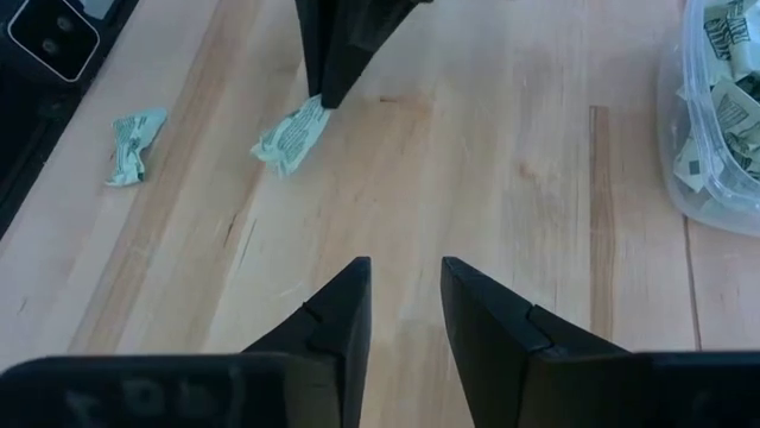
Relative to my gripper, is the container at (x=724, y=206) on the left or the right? Right.
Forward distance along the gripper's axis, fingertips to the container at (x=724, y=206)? 5.6 cm.
